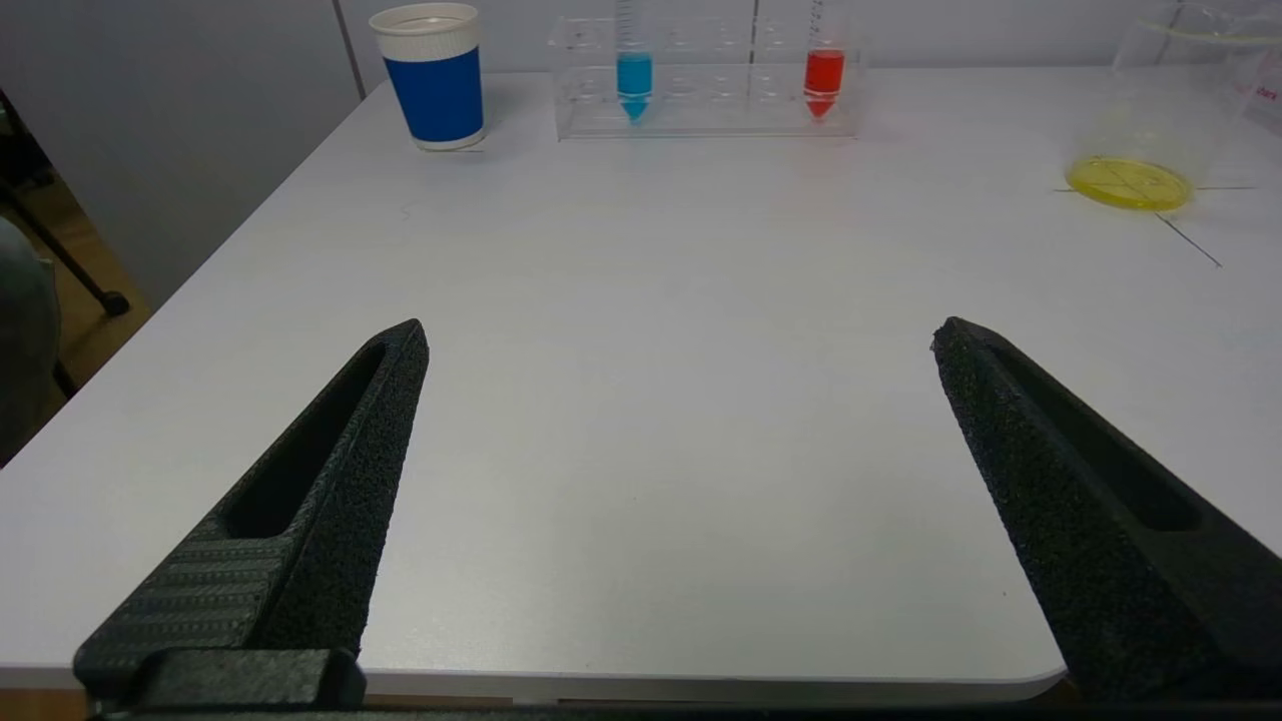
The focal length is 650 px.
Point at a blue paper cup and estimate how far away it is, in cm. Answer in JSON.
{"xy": [429, 33], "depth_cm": 45.0}
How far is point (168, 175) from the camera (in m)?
0.803
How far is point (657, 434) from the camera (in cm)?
28.1
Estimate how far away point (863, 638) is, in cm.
21.0
